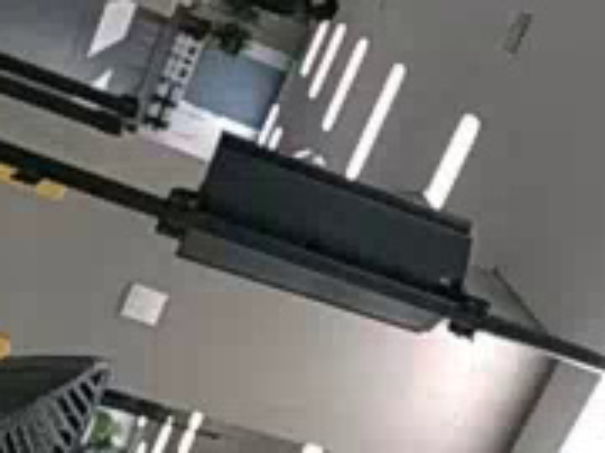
depth to the surface at (243, 229) (meters):
1.72
more remote of the surface at (462, 119) and the surface at (401, 444):
surface at (462, 119)
estimated 3D distance, the surface at (183, 340) to the surface at (415, 380) (meters):
0.85
depth reading for the surface at (31, 132) (meters):
2.48
farther from lens, the surface at (183, 340) or the surface at (364, 203):
surface at (183, 340)
the surface at (415, 380) distance to camera (meters):
2.71
the surface at (243, 229) distance from the surface at (462, 119) (meters):
3.15
